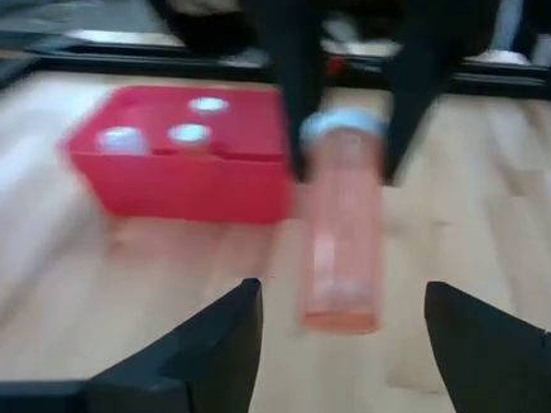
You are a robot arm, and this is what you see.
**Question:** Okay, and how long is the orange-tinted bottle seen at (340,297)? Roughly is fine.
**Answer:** ~6 cm

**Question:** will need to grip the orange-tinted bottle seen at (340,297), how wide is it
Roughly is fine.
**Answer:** ~2 cm

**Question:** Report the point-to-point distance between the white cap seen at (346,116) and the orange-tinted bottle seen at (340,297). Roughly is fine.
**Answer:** ~5 cm

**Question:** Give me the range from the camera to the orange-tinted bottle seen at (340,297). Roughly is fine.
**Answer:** ~10 cm

